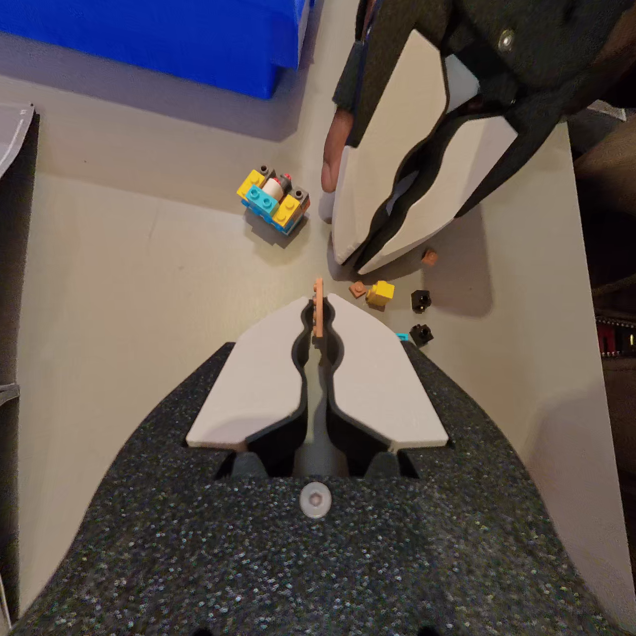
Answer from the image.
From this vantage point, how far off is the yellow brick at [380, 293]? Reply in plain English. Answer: The distance between the lens and the yellow brick at [380, 293] is 14.7 cm.
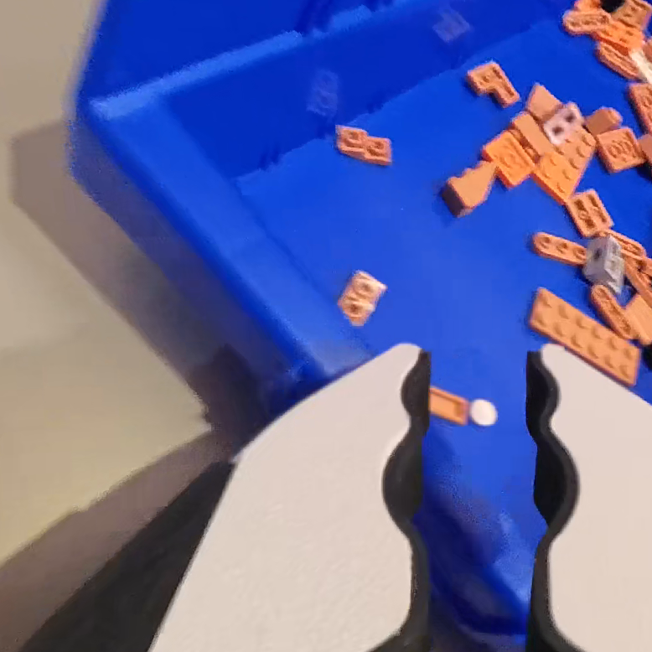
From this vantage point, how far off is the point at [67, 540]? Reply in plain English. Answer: The distance between the lens and the point at [67, 540] is 16.1 cm.
